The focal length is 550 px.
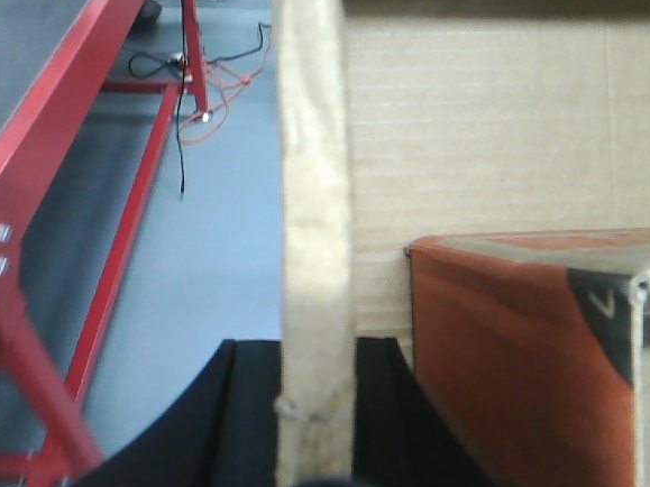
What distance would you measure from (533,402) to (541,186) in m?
0.12

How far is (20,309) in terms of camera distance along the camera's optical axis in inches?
28.93

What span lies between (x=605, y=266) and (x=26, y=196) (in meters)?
0.73

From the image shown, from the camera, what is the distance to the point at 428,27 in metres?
0.25

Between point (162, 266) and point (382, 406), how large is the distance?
145.2 cm

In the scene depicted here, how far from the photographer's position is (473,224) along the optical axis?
23.8 centimetres

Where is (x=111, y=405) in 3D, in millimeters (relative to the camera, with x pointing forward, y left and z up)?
(1266, 484, -368)

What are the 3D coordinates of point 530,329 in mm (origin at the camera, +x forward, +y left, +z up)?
(155, -55, -23)

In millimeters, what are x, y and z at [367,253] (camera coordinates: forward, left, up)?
(260, -20, -4)

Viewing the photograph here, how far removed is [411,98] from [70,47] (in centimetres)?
79.0

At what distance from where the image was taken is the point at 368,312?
0.846ft

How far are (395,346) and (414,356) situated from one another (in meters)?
0.16

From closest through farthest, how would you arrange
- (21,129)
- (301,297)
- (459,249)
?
(301,297) < (459,249) < (21,129)

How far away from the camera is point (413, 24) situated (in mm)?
254

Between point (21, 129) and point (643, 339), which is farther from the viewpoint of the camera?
point (21, 129)

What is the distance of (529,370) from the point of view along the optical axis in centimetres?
16.0

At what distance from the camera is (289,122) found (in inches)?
3.23

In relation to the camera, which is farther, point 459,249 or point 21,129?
point 21,129

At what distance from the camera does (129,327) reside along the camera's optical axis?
4.472 feet

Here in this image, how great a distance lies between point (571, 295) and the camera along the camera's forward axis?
13.9 cm

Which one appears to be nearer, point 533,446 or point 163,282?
point 533,446

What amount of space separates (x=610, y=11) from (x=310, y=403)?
268mm

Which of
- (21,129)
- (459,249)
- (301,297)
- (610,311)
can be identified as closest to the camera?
(301,297)
